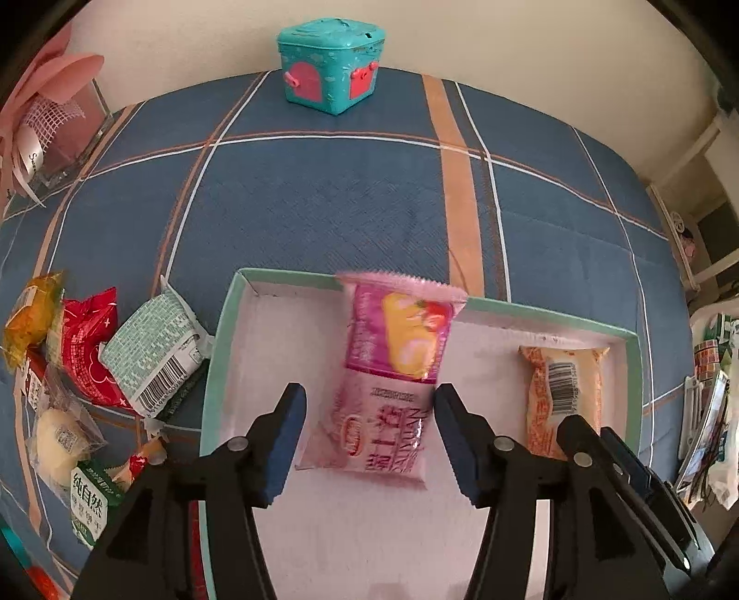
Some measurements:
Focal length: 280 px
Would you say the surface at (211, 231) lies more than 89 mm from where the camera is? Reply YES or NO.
YES
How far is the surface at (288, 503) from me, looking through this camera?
130 mm
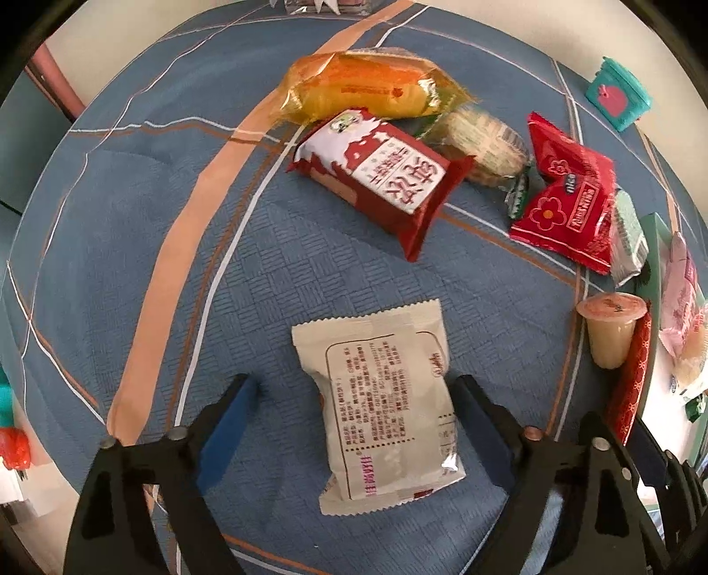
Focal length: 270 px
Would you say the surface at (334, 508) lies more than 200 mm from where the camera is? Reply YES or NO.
NO
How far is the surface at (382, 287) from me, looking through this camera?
121 mm
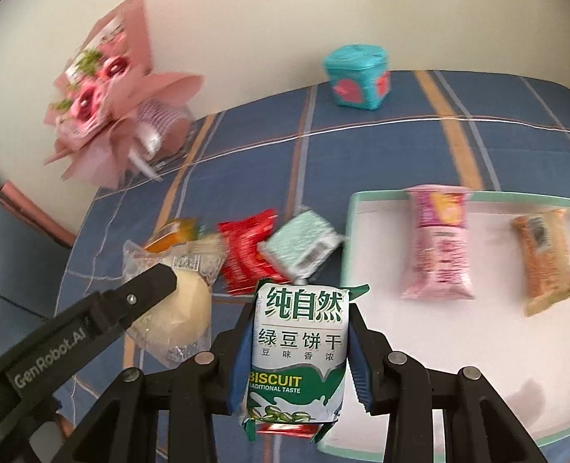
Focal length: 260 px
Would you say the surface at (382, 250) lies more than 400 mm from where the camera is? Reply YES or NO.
NO
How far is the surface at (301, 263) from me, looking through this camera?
224 mm
